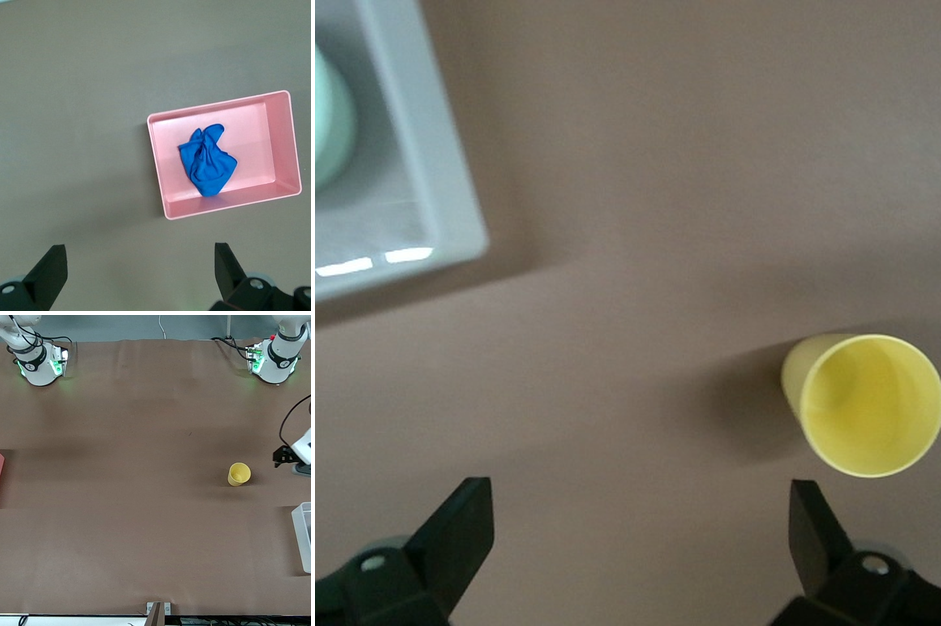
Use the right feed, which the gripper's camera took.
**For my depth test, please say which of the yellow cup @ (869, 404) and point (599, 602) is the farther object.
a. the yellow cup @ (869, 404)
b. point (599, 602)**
b

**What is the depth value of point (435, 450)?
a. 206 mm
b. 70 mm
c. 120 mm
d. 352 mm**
d

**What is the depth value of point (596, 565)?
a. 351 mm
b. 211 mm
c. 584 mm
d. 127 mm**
a

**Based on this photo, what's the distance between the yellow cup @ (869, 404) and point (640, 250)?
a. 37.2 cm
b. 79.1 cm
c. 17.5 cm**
c

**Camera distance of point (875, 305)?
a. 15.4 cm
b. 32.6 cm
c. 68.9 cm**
b

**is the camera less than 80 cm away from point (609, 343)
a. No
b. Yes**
b

